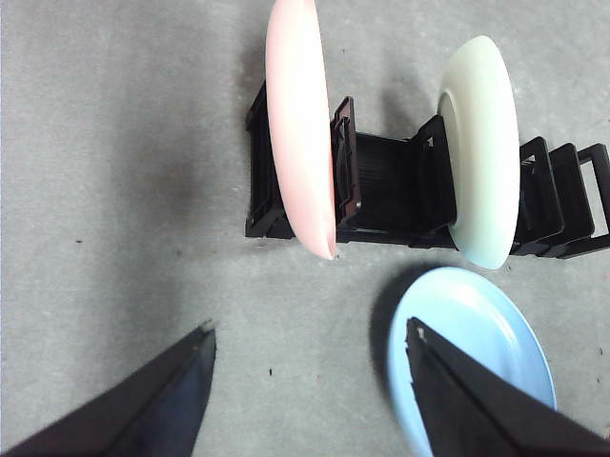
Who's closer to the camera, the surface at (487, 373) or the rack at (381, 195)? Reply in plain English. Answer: Between the surface at (487, 373) and the rack at (381, 195), the one more in the foreground is the surface at (487, 373).
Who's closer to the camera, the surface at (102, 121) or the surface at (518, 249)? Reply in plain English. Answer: Between the surface at (102, 121) and the surface at (518, 249), the one more in the foreground is the surface at (102, 121).
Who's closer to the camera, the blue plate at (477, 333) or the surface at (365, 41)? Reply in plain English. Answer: Between the blue plate at (477, 333) and the surface at (365, 41), the one more in the foreground is the blue plate at (477, 333).
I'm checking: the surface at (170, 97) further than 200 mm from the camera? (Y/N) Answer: Y
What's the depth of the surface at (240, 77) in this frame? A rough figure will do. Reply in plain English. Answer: The photo places the surface at (240, 77) at a depth of 426 mm.
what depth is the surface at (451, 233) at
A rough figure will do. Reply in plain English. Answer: The surface at (451, 233) sits 400 mm from the camera.
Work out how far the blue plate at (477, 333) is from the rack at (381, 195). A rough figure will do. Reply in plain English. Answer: The direct distance between the blue plate at (477, 333) and the rack at (381, 195) works out to 167 mm.
